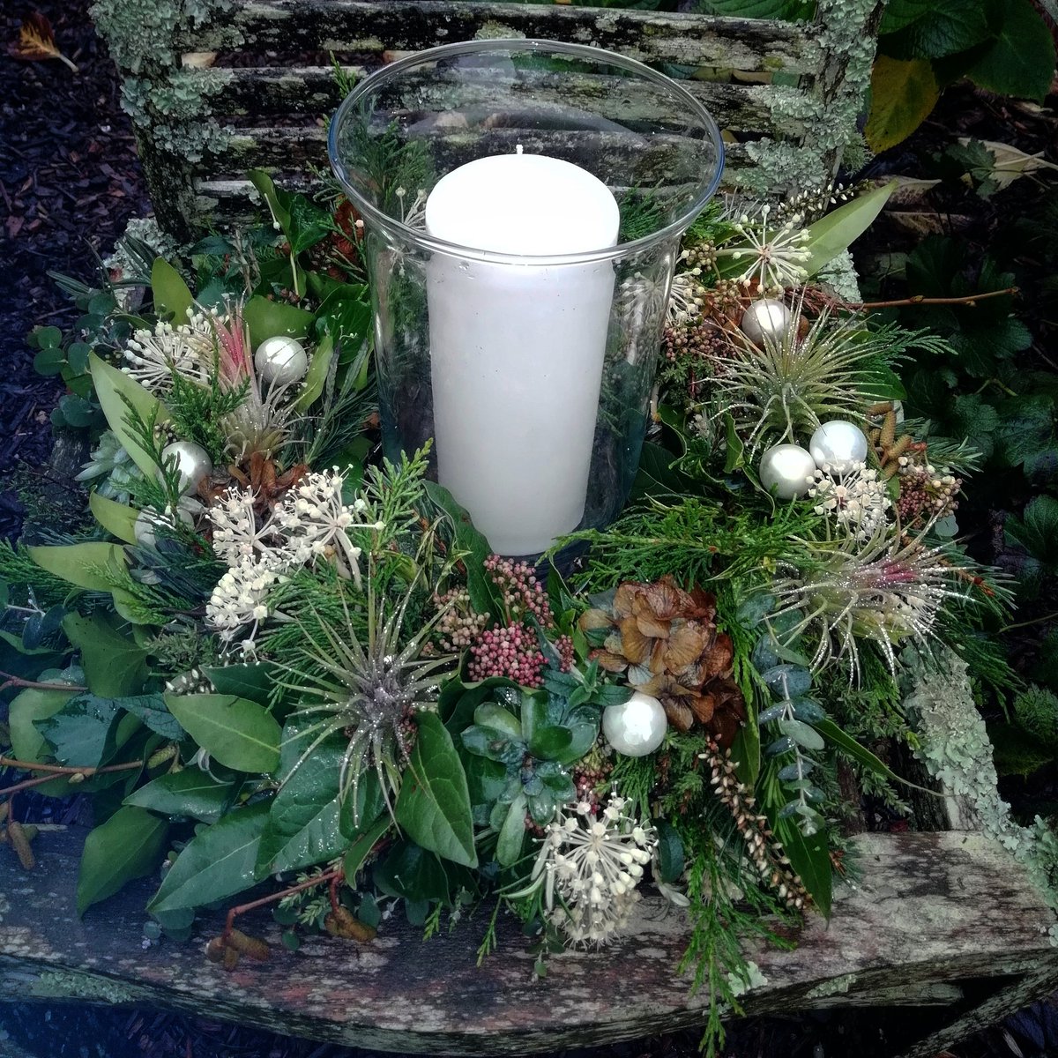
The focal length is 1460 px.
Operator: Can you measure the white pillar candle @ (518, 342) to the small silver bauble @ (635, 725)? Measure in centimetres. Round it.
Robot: 18 centimetres
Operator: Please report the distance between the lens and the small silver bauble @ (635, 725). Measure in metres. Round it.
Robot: 0.66 metres
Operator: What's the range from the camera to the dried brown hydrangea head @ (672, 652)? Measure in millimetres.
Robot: 664 millimetres
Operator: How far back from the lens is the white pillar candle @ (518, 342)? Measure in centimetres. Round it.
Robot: 65 centimetres
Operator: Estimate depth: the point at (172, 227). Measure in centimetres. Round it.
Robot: 90 centimetres
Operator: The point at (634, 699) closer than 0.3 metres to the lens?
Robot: No
